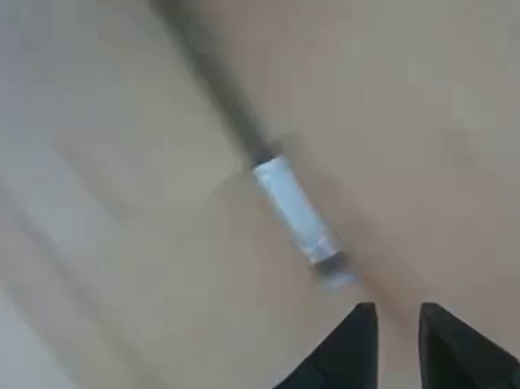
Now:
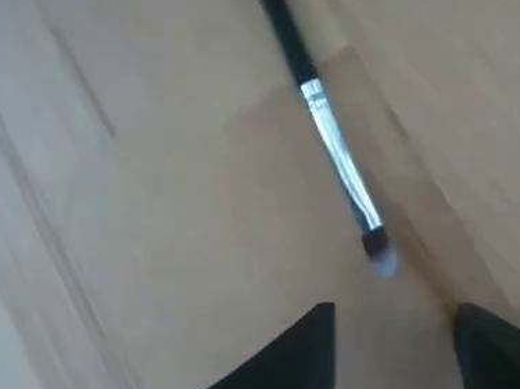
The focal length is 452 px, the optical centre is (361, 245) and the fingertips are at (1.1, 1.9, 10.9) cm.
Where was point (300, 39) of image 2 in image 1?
[252, 131]
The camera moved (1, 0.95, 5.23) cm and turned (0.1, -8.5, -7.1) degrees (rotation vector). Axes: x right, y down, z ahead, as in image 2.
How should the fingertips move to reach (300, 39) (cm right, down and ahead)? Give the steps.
In image 1: (252, 131)
Lens distortion: small
Corrected for the turn = (252, 131) rotated by (-0.1, 8.5, 7.1) degrees = (335, 126)
Disparity in y = 126 − 39 = 87 px
Pixels from centre = 126 − 245 = -119 px
Depth = (focal length × move down − pixels from centre × move ahead) ÷ disparity = (452 × 0.95 − (-119) × 5.23) ÷ 87 = (429.4 − (-622.37)) ÷ 87 = 1051.77 ÷ 87 = 12.1 cm
Right of the camera = (x − centre x) × depth ÷ focal length = (300 − 361) × 12.1 ÷ 452 = -1.6 cm
Down from the camera = (y − centre y) × depth ÷ focal length = (39 − 245) × 12.1 ÷ 452 = -5.5 cm
Offset = (right, down, depth) − fingertips = (-1.6, -5.5, 12.1) − (1.1, 1.9, 10.9) = (-2.7, -7.4, 1.2) cm
Would closing now pinch that exact spot? no
